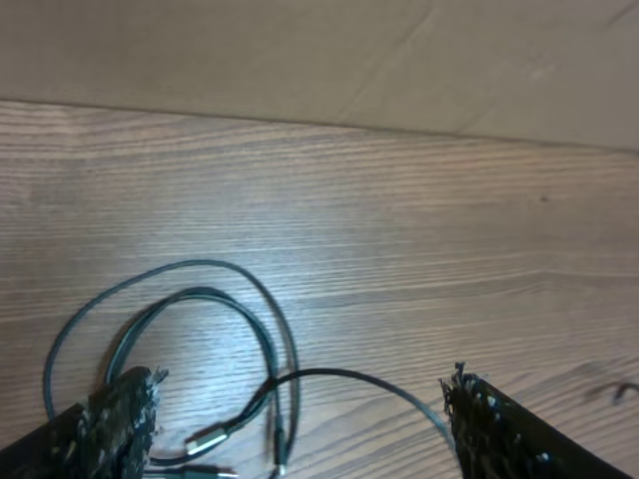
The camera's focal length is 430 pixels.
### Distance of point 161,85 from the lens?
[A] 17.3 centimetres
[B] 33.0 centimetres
B

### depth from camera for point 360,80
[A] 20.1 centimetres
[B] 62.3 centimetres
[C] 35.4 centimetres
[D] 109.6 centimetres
C

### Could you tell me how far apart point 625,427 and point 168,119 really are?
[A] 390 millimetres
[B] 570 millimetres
B

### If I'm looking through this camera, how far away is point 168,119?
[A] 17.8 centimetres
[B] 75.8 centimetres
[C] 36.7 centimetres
C

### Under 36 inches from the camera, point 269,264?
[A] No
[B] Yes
B

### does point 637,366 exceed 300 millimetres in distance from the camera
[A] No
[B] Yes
B

